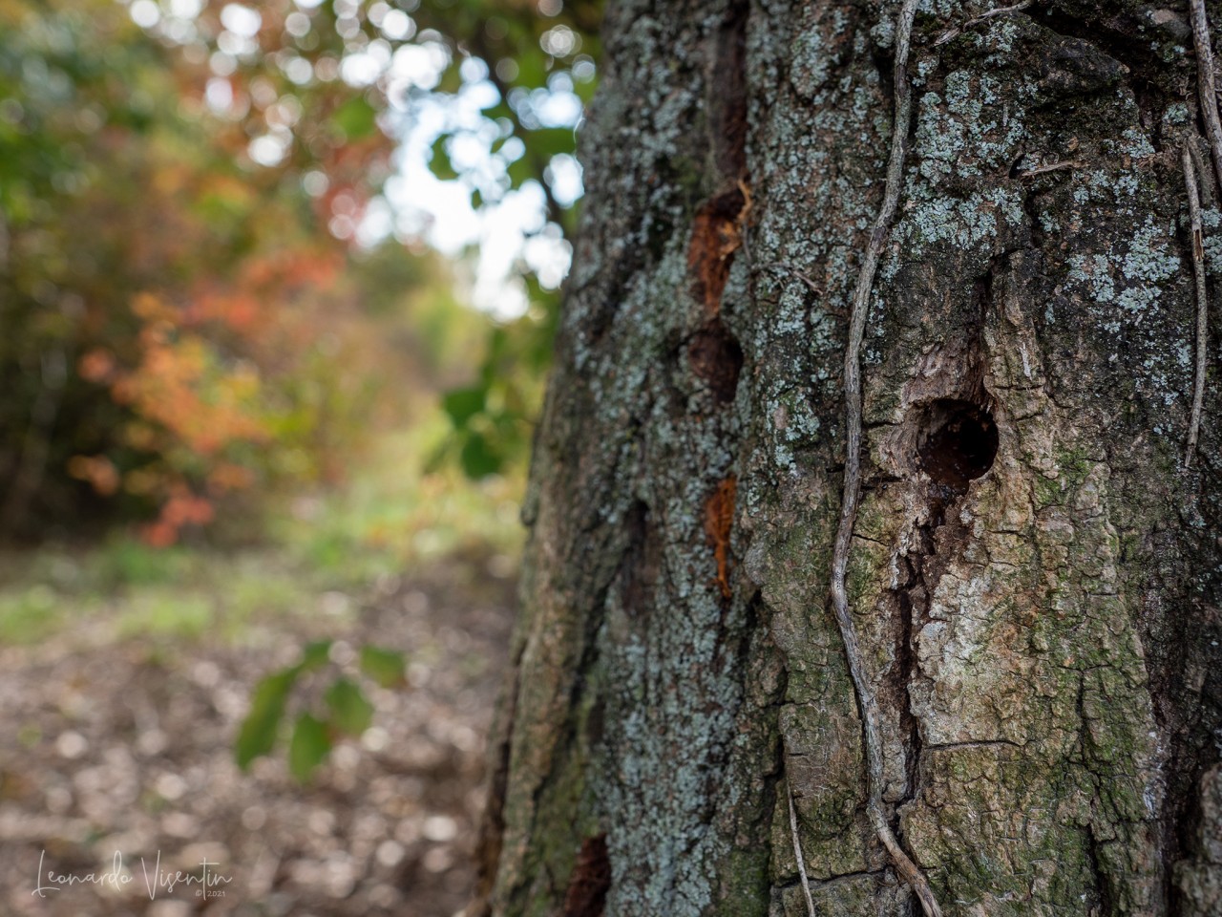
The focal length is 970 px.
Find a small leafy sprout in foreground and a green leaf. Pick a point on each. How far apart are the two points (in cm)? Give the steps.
Small leafy sprout in foreground: pixel (310, 719), depth ≈ 71.8 cm
Green leaf: pixel (264, 716), depth ≈ 70.3 cm
Gap in the image plane ≈ 3.0 cm
Depth gap = 71.8 − 70.3 = 1.5 cm
Total distance = √(gap in the image plane² + depth gap²) = √(3.0² + 1.5²) = 3.4 cm
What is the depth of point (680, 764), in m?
0.44
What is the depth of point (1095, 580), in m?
0.39
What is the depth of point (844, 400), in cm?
41.2
